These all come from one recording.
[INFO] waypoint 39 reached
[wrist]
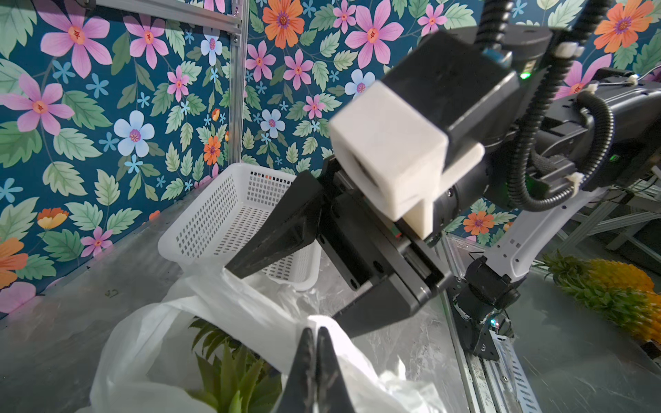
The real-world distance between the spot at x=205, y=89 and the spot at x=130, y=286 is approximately 474 millimetres.
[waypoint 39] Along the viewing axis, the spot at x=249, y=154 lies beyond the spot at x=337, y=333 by 744 millimetres.
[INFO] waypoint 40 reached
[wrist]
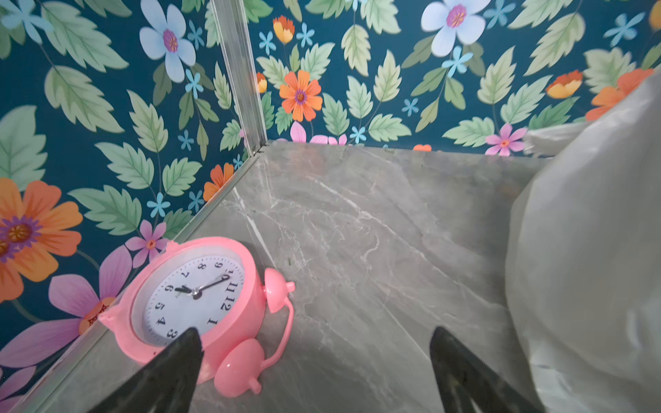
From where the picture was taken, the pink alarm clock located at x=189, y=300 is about 193 millimetres away.
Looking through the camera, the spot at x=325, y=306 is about 215 millimetres away.
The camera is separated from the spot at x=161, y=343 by 169 millimetres.
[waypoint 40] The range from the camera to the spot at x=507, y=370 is 170 millimetres.
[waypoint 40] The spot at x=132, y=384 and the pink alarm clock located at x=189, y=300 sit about 143 millimetres from each other.
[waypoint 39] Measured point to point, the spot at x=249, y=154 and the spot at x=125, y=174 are 419 millimetres apart.
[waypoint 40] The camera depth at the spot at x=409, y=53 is 375 millimetres.
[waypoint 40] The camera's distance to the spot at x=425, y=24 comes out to 350 millimetres.
